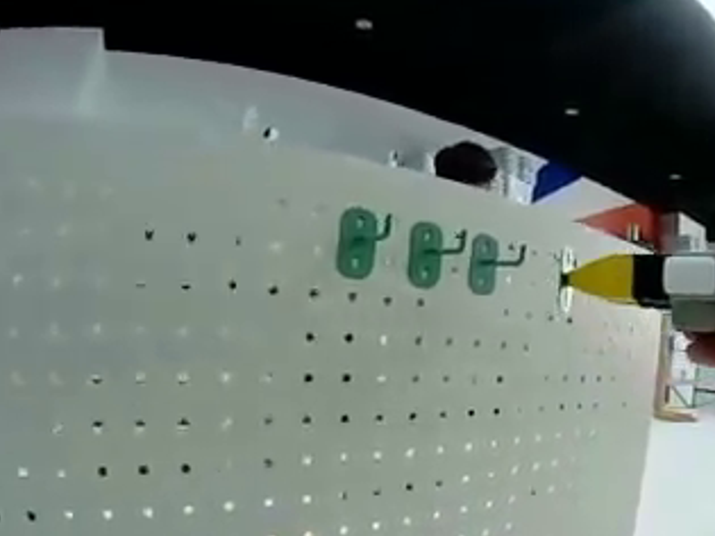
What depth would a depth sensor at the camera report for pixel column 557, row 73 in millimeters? Roughly 2727mm from the viewpoint.
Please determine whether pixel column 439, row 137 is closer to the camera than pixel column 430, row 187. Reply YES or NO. NO
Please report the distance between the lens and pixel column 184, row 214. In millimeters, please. Close to 263mm.
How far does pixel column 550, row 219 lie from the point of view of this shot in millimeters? Roughly 381mm.
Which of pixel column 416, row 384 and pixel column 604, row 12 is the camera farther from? I think pixel column 604, row 12.
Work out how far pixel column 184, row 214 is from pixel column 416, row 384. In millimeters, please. Looks like 187mm.
